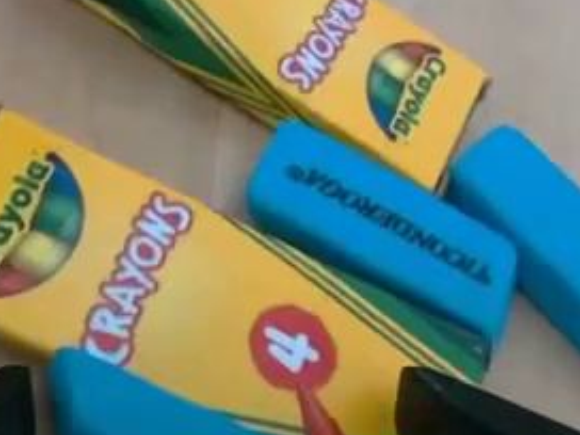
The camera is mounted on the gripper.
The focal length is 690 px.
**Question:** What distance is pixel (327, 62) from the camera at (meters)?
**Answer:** 0.141 meters.

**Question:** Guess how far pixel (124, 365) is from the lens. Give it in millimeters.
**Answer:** Maybe 99 millimeters.

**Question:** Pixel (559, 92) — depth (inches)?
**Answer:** Around 7.2 inches.

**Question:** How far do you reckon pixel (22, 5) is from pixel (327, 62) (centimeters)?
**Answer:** Estimated: 6.1 centimeters.

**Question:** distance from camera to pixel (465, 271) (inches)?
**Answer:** The depth is 5.3 inches.

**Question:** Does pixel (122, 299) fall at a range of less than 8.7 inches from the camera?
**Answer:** Yes

